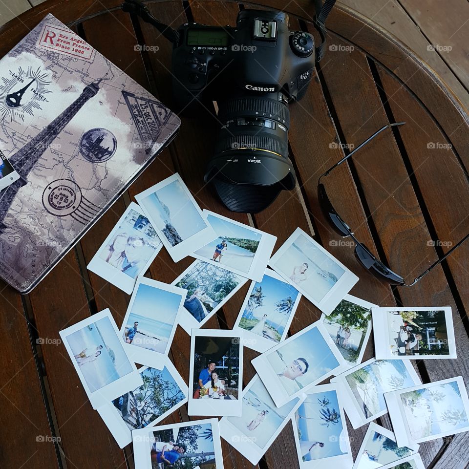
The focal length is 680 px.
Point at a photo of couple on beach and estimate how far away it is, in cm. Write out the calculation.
Location: (152, 316)
Edges: (136, 352), (160, 283)
Size in the image = sqrt((160 - 136)^2 + (352 - 283)^2) = 73 px
Actual size ≈ 7.8 cm
Distance from the camera = focal length * actual size / size in the image = 680 * 7.8 / 73 = 72.7 cm
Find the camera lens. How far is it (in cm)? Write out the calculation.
Location: (252, 152)
Edges: (244, 211), (260, 90)
Size in the image = sqrt((260 - 244)^2 + (211 - 90)^2) = 122 px
Actual size ≈ 12.4 cm
Distance from the camera = focal length * actual size / size in the image = 680 * 12.4 / 122 = 69.1 cm
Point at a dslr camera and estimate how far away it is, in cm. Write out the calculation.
Location: (245, 100)
Edges: (240, 12), (253, 211)
Size in the image = sqrt((253 - 240)^2 + (211 - 12)^2) = 199 px
Actual size ≈ 20.1 cm
Distance from the camera = focal length * actual size / size in the image = 680 * 20.1 / 199 = 68.7 cm
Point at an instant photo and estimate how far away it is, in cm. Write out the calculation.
Location: (100, 358)
Edges: (84, 319), (117, 396)
Size in the image = sqrt((117 - 84)^2 + (396 - 319)^2) = 84 px
Actual size ≈ 8.7 cm
Distance from the camera = focal length * actual size / size in the image = 680 * 8.7 / 84 = 70.4 cm
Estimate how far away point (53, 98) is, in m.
0.735
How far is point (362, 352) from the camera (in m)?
0.727
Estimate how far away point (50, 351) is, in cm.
70.1
